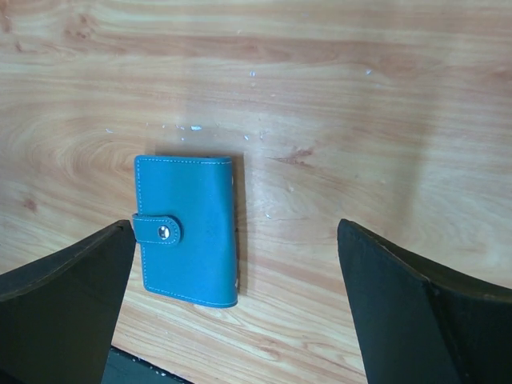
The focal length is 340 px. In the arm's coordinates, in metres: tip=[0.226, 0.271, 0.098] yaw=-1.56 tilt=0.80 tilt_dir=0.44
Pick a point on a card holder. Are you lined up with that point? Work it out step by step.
Card holder: pixel (182, 219)
Where the gripper would land, going straight down: (278, 197)
Offset right in the picture ≈ -0.062 m
Offset up in the picture ≈ -0.017 m
Picture right, in the arm's axes = (cos(yaw), sin(yaw)) = (cos(-1.56), sin(-1.56)) = (0.011, -1.000)
Picture up, in the arm's axes = (-sin(yaw), cos(yaw)) = (1.000, 0.011)
Move = offset right · picture right + offset up · picture up = -0.062 · (0.011, -1.000) + (-0.017) · (1.000, 0.011) = (-0.018, 0.062) m
Goal = tip + move = (0.226, 0.271) + (-0.018, 0.062) = (0.208, 0.333) m
Distance to move = √((-0.018)² + 0.062²) = 0.065 m
Lined up (within 0.02 m)? 0.065 ≥ 0.02, so no
